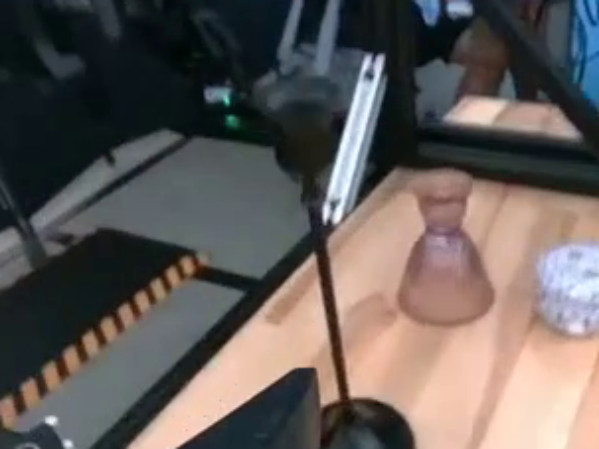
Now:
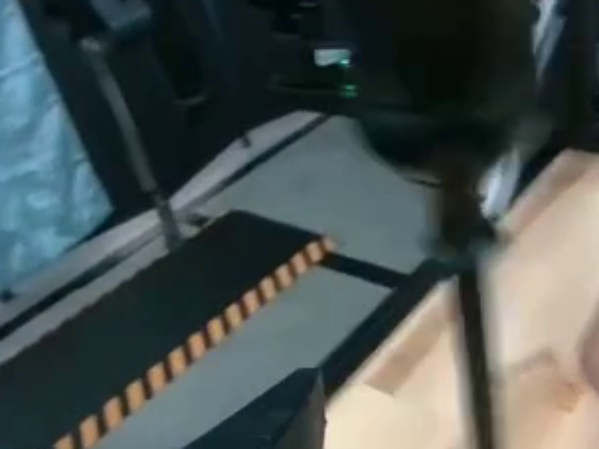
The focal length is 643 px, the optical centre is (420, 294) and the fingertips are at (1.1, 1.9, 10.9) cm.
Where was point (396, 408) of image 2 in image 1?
[282, 332]
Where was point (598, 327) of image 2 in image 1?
[406, 276]
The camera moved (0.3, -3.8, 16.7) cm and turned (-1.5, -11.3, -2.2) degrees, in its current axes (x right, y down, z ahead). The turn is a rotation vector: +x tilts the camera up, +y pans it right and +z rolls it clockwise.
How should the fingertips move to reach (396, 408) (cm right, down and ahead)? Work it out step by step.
Same point in image 1: (282, 332)
Lens distortion: small
Without the rotation = (282, 332) rotated by (1.5, 11.3, 2.2) degrees = (410, 312)
Shift in y = 312 − 408 = -96 px
Pixels from centre = 312 − 294 = 18 px
Depth = (focal length × move down − pixels from centre × move ahead) / shift = (643 × (-3.8) − 18 × 16.7) / (-96) = (-2443.4 − 300.6) / (-96) = -2744 / (-96) = 28.6 cm
Right of the camera = (x − centre x) × depth / focal length = (396 − 420) × 28.6 / 643 = -1.1 cm
Down from the camera = (y − centre y) × depth / focal length = (408 − 294) × 28.6 / 643 = 5.1 cm
Offset = (right, down, depth) − fingertips = (-1.1, 5.1, 28.6) − (1.1, 1.9, 10.9) = (-2.2, 3.2, 17.7) cm
Between the fingers? no
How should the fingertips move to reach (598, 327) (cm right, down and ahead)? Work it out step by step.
Same point in image 1: (406, 276)
Lens distortion: small
Without the rotation = (406, 276) rotated by (1.5, 11.3, 2.2) degrees = (535, 261)
Shift in y = 261 − 327 = -66 px
Pixels from centre = 261 − 294 = -33 px
Depth = (focal length × move down − pixels from centre × move ahead) / shift = (643 × (-3.8) − (-33) × 16.7) / (-66) = (-2443.4 − (-551.1)) / (-66) = -1892.3 / (-66) = 28.7 cm
Right of the camera = (x − centre x) × depth / focal length = (598 − 420) × 28.7 / 643 = 7.9 cm
Down from the camera = (y − centre y) × depth / focal length = (327 − 294) × 28.7 / 643 = 1.5 cm
Offset = (right, down, depth) − fingertips = (7.9, 1.5, 28.7) − (1.1, 1.9, 10.9) = (6.8, -0.4, 17.8) cm
Between the fingers? no
